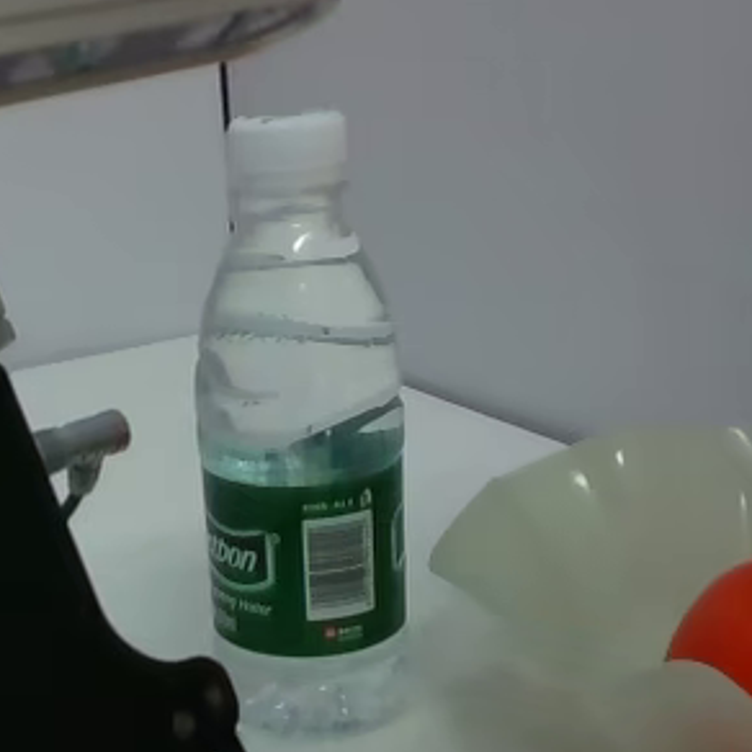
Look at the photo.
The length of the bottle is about 175 mm.
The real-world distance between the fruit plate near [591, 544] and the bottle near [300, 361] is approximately 135 mm.
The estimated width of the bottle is 58 mm.
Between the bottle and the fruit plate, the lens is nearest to the bottle.
